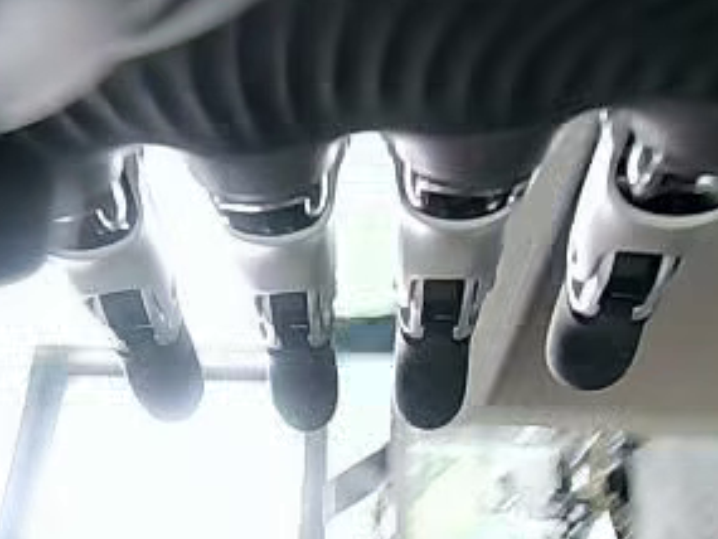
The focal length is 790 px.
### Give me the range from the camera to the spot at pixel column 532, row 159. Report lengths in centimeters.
Approximately 10.1 centimeters.

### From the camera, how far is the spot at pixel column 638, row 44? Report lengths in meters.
Approximately 0.068 meters.

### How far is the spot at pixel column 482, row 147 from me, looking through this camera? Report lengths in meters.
Approximately 0.090 meters.

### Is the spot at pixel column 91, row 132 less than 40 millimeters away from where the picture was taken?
No.

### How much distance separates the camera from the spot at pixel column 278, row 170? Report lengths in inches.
Approximately 3.7 inches.

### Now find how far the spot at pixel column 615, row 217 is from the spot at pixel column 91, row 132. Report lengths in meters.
Approximately 0.079 meters.

